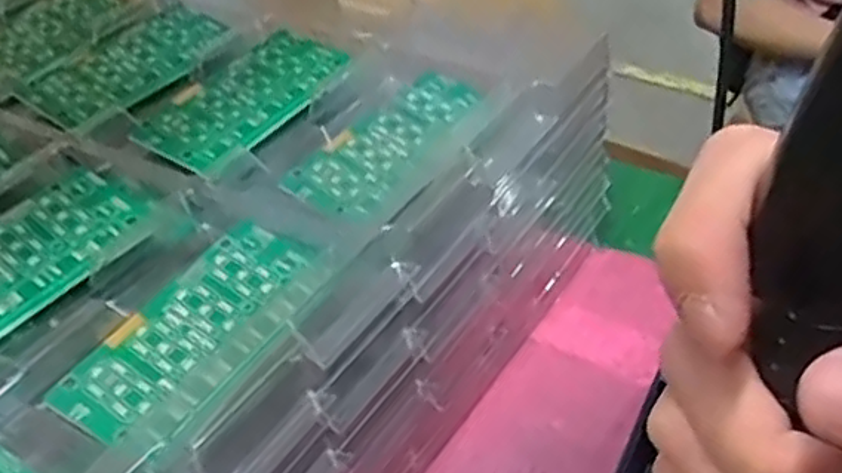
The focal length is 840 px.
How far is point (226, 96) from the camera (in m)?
0.35
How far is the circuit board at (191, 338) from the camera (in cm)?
28.1
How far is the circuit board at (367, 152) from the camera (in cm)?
34.8
